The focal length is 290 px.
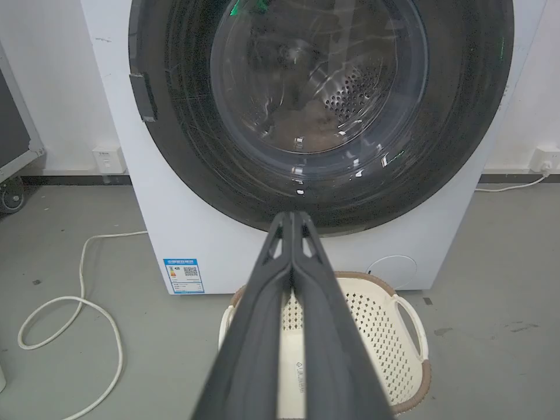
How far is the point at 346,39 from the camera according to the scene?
38.7cm

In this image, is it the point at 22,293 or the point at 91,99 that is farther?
the point at 91,99

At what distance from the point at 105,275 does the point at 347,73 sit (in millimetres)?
748

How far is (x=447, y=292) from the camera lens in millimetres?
681

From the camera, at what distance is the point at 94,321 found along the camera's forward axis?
0.644 meters

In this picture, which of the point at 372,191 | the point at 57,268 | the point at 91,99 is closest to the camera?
the point at 372,191

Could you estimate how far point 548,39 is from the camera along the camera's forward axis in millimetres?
799

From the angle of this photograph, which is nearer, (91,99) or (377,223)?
(377,223)

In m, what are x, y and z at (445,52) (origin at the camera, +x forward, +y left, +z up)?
(0.345, -0.214, 0.204)

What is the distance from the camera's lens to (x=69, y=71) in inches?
35.86

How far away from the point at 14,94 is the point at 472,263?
1.508 m

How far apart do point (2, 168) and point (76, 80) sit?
35.8cm

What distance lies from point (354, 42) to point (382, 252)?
395mm

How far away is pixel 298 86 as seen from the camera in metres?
0.434

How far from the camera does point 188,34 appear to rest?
1.167 feet

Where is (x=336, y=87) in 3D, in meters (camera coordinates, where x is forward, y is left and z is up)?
(0.432, -0.087, 0.190)

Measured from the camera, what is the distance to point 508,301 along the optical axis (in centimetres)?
65.1

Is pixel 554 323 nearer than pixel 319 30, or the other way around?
pixel 319 30

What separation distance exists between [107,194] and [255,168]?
86.4 centimetres

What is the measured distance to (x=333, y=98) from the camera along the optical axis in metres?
0.441

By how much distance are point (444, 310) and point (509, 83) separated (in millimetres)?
496

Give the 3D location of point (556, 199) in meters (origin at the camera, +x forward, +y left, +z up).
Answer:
(0.989, -1.053, 0.040)

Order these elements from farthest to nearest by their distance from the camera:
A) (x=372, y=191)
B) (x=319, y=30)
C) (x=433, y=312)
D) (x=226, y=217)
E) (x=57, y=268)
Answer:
(x=57, y=268), (x=433, y=312), (x=226, y=217), (x=372, y=191), (x=319, y=30)
